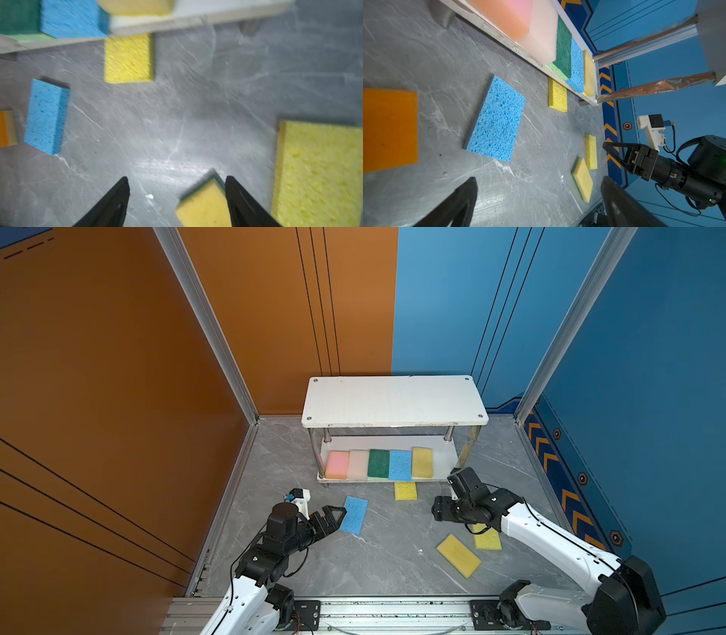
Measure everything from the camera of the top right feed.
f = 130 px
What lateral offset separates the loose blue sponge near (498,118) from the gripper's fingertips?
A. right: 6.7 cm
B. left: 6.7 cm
B. left: 6.7 cm
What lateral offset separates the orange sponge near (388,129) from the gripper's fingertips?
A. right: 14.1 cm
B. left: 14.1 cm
B. left: 14.1 cm
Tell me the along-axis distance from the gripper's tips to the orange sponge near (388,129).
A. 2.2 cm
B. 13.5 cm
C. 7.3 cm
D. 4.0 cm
D. 4.0 cm
